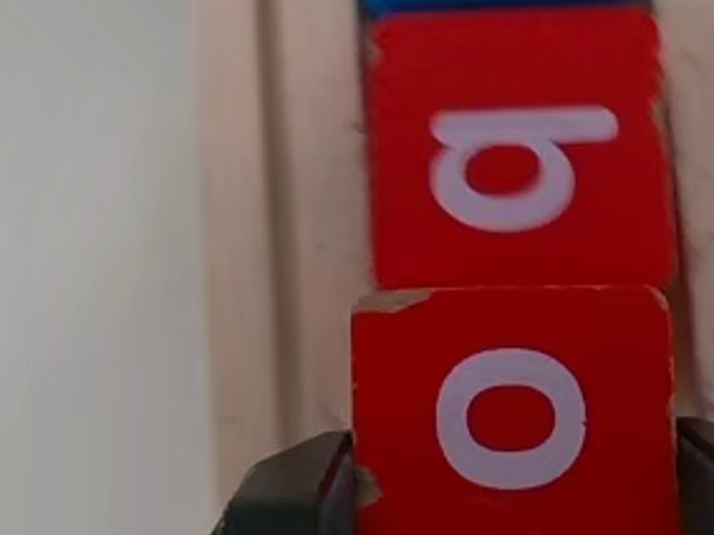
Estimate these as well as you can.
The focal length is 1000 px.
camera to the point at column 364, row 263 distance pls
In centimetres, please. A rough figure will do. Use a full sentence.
The z-distance from the camera to the point at column 364, row 263 is 11 centimetres.
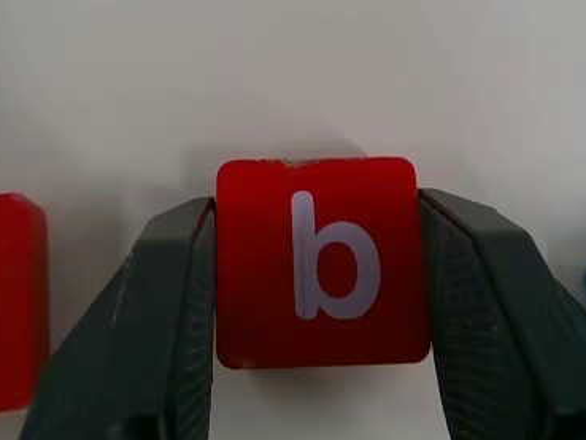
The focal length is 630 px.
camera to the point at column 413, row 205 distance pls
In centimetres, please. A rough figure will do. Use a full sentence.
The z-distance from the camera to the point at column 413, row 205 is 10 centimetres.
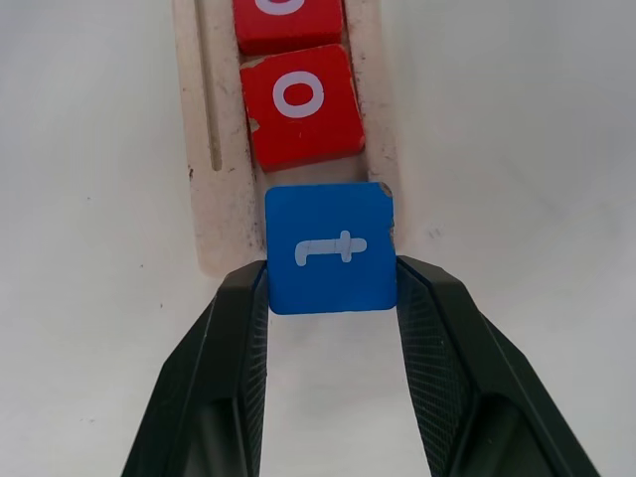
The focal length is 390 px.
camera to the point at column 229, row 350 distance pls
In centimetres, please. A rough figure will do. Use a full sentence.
The z-distance from the camera to the point at column 229, row 350 is 6 centimetres.
